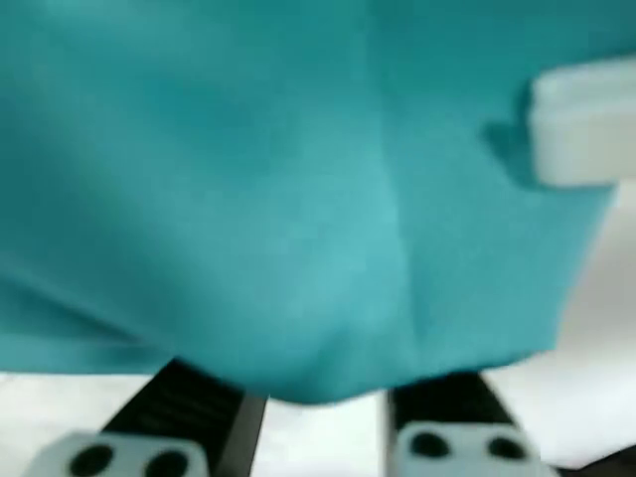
Depth check: which is nearer the camera, the surface at (x=623, y=307) or the surface at (x=213, y=443)?
A: the surface at (x=623, y=307)
B: the surface at (x=213, y=443)
B
Given the surface at (x=376, y=438) and the surface at (x=421, y=396), return the one farther from the camera.
A: the surface at (x=421, y=396)
B: the surface at (x=376, y=438)
B
Depth to the surface at (x=633, y=373), please.
A: 0.166 m
B: 0.097 m
C: 0.285 m
A
